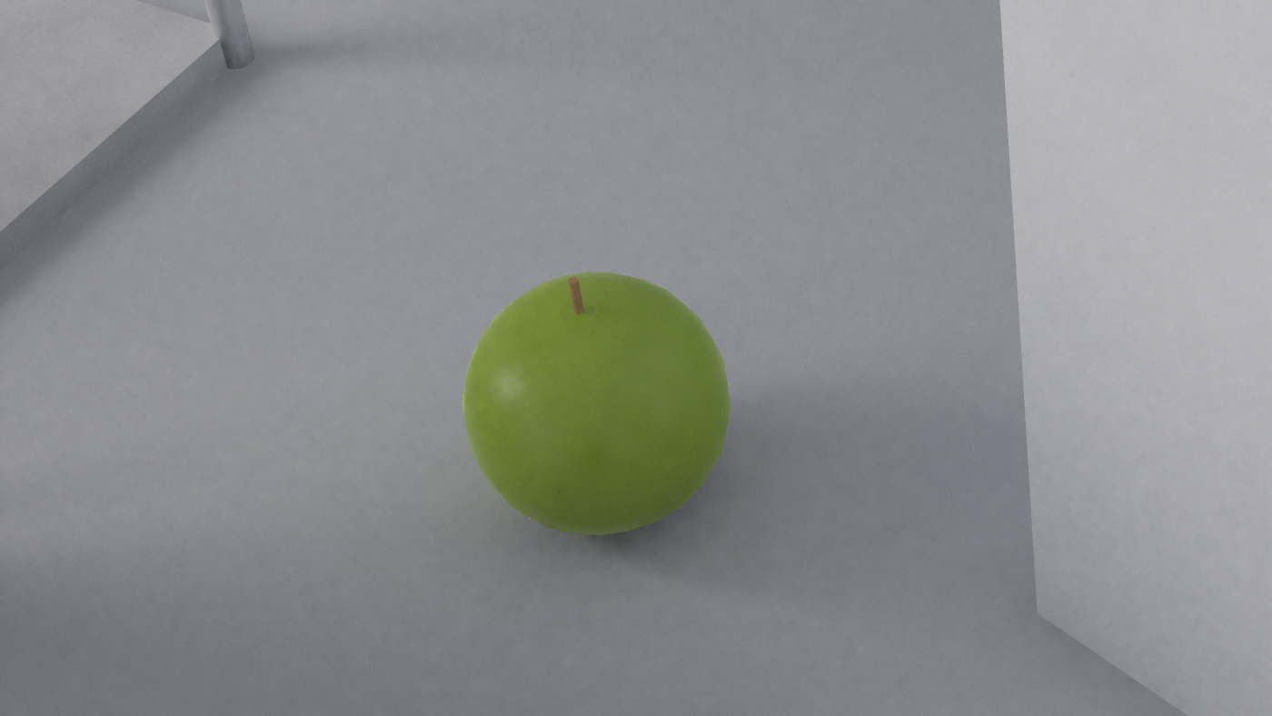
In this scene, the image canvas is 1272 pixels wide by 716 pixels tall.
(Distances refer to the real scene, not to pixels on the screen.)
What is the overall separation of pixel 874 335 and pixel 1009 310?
0.04 metres

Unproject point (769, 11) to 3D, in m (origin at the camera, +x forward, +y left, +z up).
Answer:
(0.934, -0.041, 0.107)

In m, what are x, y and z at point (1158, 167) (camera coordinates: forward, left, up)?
(0.603, -0.104, 0.038)

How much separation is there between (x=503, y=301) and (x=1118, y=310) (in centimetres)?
25.0

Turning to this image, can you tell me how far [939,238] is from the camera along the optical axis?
84.4cm

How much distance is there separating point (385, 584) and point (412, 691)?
0.04m

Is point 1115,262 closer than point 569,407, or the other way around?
point 1115,262

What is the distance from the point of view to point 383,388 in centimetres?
82.7

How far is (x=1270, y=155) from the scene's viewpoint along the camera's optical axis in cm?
57.4

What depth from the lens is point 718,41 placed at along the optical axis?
36.45 inches

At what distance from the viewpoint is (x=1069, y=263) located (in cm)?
64.5

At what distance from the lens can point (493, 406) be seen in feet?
2.44

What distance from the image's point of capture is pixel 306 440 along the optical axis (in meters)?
0.82

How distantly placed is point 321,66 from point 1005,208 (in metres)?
0.23

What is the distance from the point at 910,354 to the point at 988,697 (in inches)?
4.85

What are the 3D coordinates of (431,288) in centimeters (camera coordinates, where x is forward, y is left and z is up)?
(85.6, 5.8, 2.0)

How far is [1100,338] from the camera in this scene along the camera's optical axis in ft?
2.14

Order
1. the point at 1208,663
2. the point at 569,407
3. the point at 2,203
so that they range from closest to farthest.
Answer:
1. the point at 1208,663
2. the point at 569,407
3. the point at 2,203

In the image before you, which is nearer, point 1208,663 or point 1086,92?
point 1086,92

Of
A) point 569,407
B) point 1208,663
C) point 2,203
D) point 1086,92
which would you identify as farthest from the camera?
point 2,203

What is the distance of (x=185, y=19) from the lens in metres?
0.95

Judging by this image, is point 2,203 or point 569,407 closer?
point 569,407

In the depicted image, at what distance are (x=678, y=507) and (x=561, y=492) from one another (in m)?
0.04
